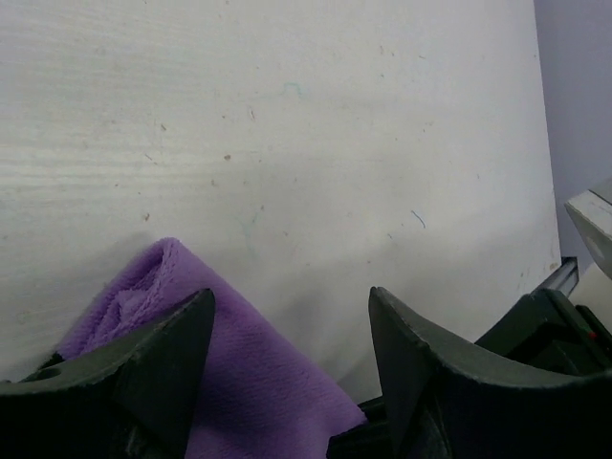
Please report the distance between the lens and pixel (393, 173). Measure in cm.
28.3 cm
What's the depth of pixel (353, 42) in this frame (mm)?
258 mm
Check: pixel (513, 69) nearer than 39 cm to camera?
No
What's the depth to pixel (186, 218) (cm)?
16.6 cm
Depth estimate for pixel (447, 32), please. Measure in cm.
36.3 cm
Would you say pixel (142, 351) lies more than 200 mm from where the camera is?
No
